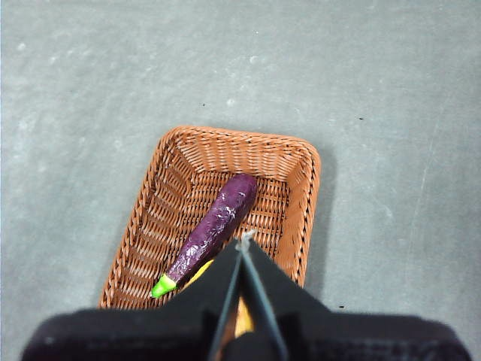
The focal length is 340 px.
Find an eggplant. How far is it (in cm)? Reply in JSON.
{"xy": [233, 203], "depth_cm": 37.5}
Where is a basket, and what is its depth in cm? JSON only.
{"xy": [196, 158], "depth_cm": 42.8}
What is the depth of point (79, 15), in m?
0.615
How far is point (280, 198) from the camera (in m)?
0.420
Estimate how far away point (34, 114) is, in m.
0.529
